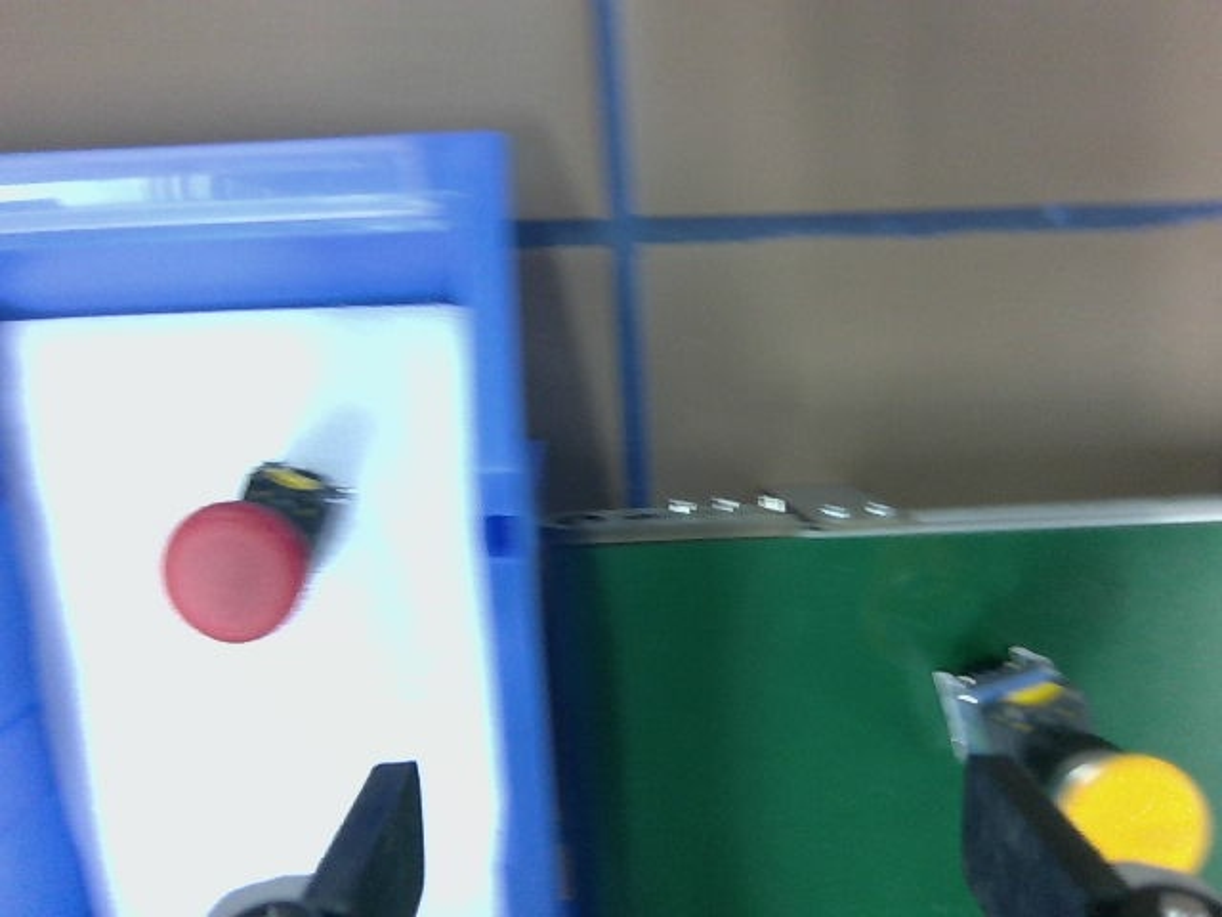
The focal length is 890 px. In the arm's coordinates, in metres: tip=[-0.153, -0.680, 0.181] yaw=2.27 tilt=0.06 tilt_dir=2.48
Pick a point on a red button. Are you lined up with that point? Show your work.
Red button: at (235, 554)
Spot straight below the gripper: (636, 608)
Offset right in the image ~ -0.108 m
Offset up in the image ~ 0.027 m
Image right, in the arm's axes = (cos(yaw), sin(yaw)) = (cos(2.27), sin(2.27)) = (-0.644, 0.765)
Image up, in the arm's axes = (-sin(yaw), cos(yaw)) = (-0.765, -0.644)
Move = offset right * image right + offset up * image up = -0.108 * (-0.644, 0.765) + 0.027 * (-0.765, -0.644) = (0.049, -0.100) m
Target = tip + move = (-0.153, -0.680) + (0.049, -0.100) = (-0.104, -0.780) m
Distance to move = sqrt(0.049**2 + (-0.100)**2) = 0.111 m
Lined up (within 0.02 m)? 0.111 >= 0.02, so no
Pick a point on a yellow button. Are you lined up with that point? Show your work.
Yellow button: at (1142, 812)
Spot straight below the gripper: (636, 608)
Offset right in the image ~ 0.130 m
Offset up in the image ~ -0.045 m
Image right, in the arm's axes = (cos(yaw), sin(yaw)) = (cos(2.27), sin(2.27)) = (-0.644, 0.765)
Image up, in the arm's axes = (-sin(yaw), cos(yaw)) = (-0.765, -0.644)
Move = offset right * image right + offset up * image up = 0.130 * (-0.644, 0.765) + (-0.045) * (-0.765, -0.644) = (-0.049, 0.128) m
Target = tip + move = (-0.153, -0.680) + (-0.049, 0.128) = (-0.202, -0.552) m
Distance to move = sqrt((-0.049)**2 + 0.128**2) = 0.137 m
Lined up (within 0.02 m)? 0.137 >= 0.02, so no
